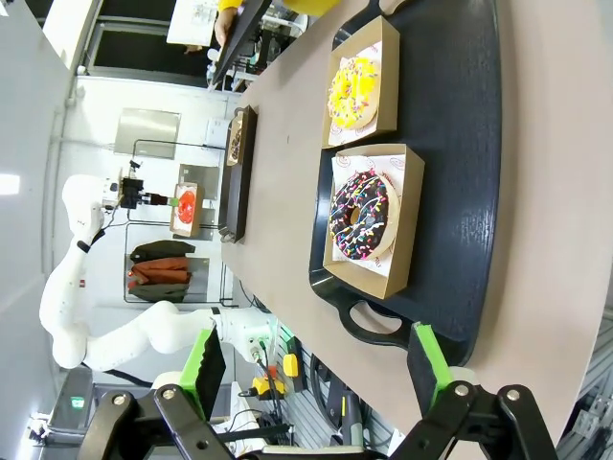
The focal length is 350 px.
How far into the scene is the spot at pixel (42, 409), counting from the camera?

281.8 centimetres

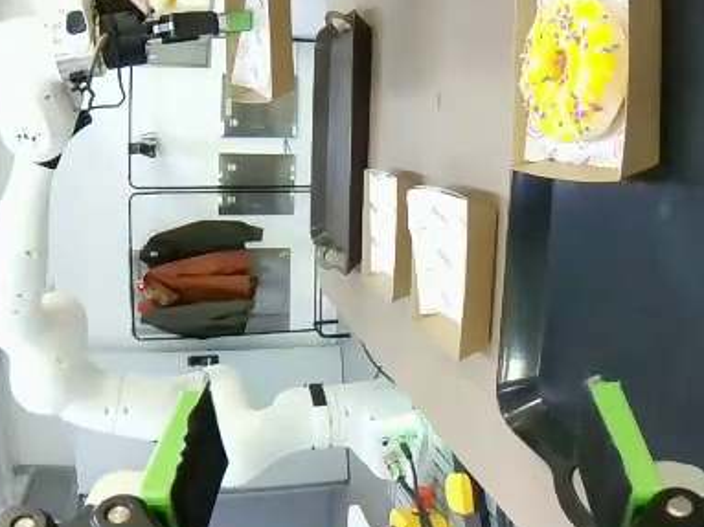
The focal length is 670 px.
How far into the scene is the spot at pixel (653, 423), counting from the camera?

35.7 centimetres

